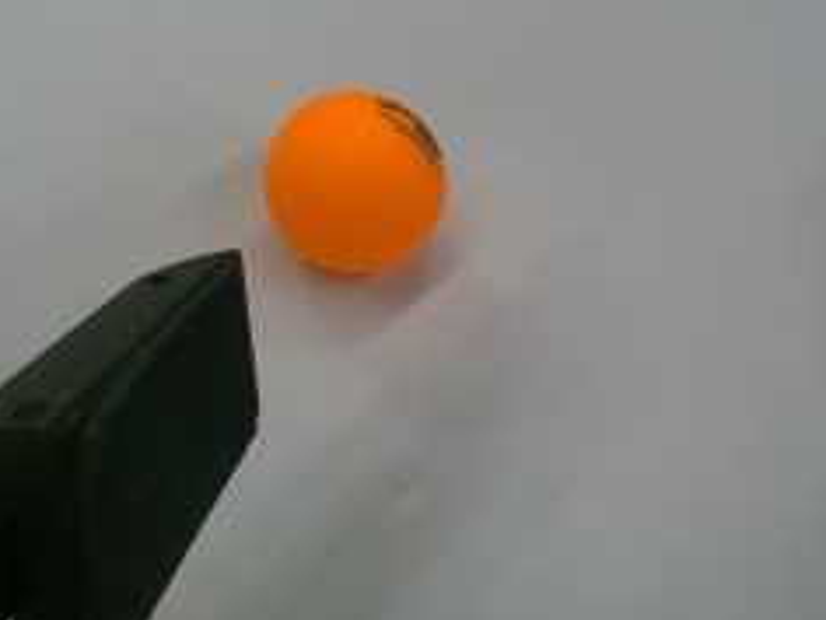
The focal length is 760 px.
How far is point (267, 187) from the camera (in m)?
0.17
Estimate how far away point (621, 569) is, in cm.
15.6
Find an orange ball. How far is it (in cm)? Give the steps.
Location: (355, 162)
Edge pixels: (290, 119), (419, 247)
Size in pixels = √((419 − 290)² + (247 − 119)²) = 182 px
Actual size ≈ 3.9 cm
Distance = focal length × actual size ÷ size in pixels = 760 × 3.9 ÷ 182 = 16.3 cm
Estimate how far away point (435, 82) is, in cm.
22.7
